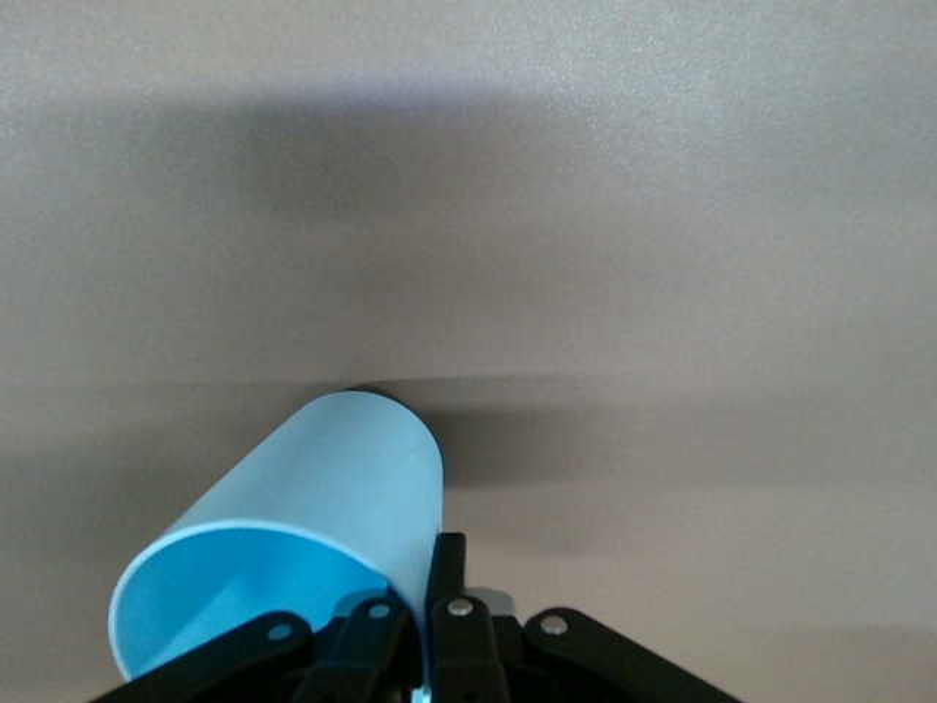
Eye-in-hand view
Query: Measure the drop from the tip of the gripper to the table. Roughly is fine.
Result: The drop is 4 cm.
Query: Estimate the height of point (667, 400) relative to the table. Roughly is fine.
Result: It's 0 cm up.
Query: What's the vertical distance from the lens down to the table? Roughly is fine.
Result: It's 17 cm up.
